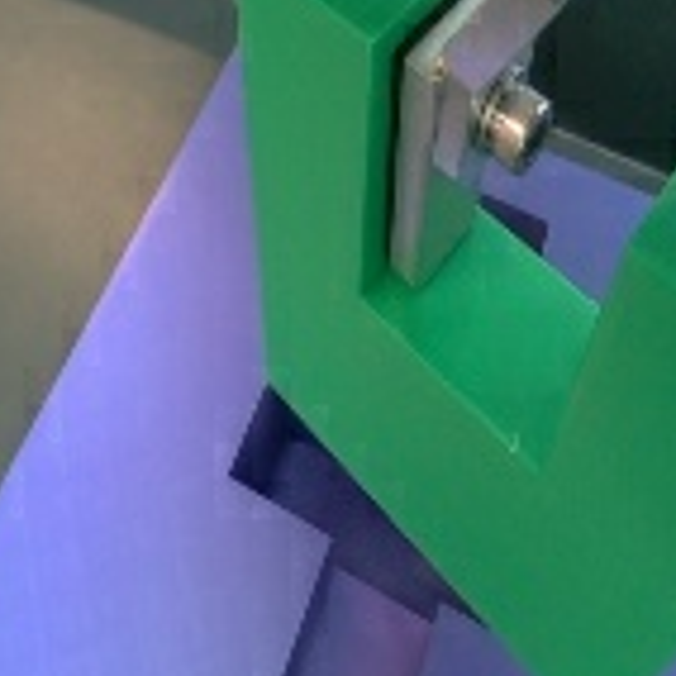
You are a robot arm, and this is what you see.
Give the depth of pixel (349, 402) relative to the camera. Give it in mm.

168 millimetres.

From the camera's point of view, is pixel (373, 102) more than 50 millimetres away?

Yes.

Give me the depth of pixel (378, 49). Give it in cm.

11.0 centimetres.

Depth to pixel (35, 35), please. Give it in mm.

370 millimetres.

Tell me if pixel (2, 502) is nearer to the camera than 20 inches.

Yes.

